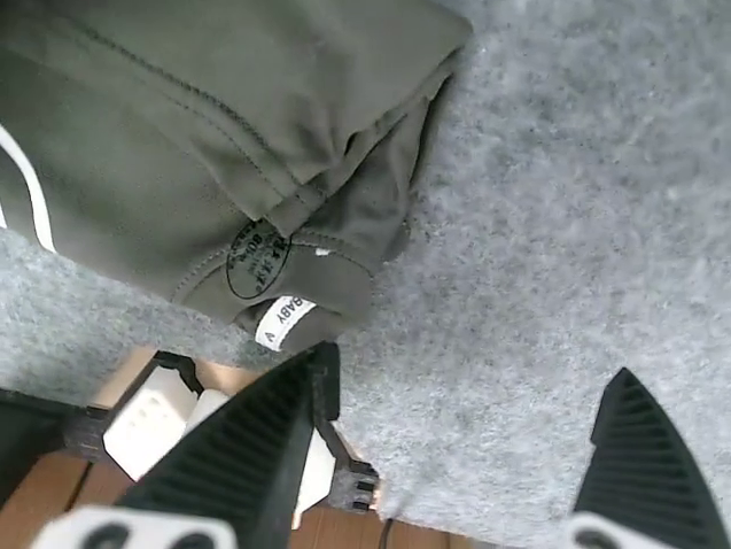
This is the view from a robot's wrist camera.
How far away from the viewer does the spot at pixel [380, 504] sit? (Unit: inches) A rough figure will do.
The distance from the camera to the spot at pixel [380, 504] is 11 in.

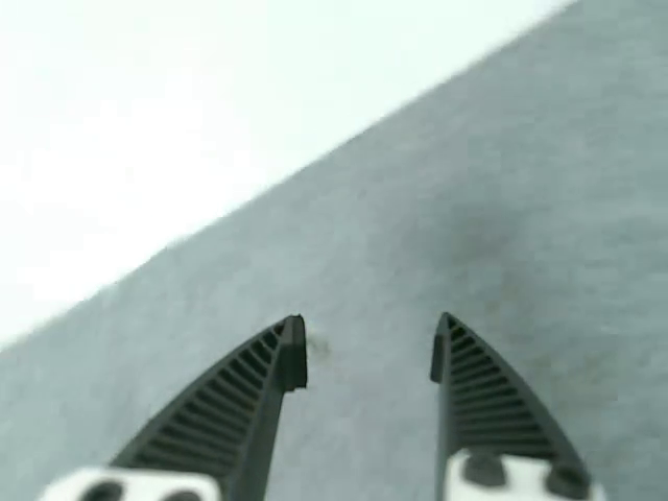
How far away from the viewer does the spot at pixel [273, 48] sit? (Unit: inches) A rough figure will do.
The distance from the camera to the spot at pixel [273, 48] is 14 in.

